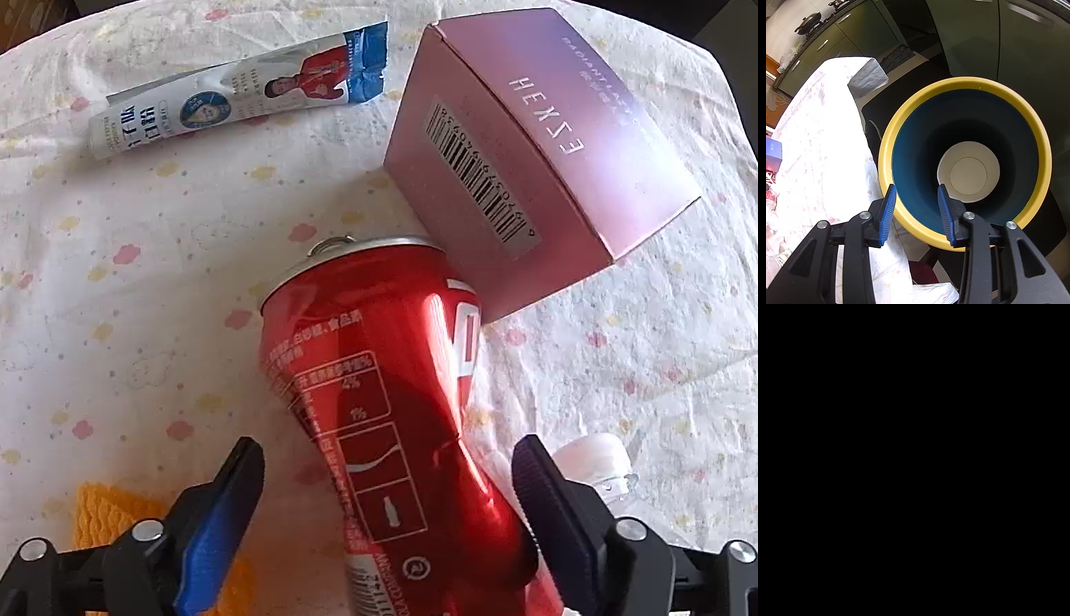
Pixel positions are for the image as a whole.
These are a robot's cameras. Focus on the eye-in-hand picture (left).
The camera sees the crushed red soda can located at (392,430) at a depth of 76 millimetres.
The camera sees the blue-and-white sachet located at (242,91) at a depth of 140 millimetres.
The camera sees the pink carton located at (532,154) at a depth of 90 millimetres.
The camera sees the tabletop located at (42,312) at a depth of 129 millimetres.
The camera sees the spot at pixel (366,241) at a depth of 95 millimetres.
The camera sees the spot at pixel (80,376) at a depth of 128 millimetres.
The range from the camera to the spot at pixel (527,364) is 156 millimetres.
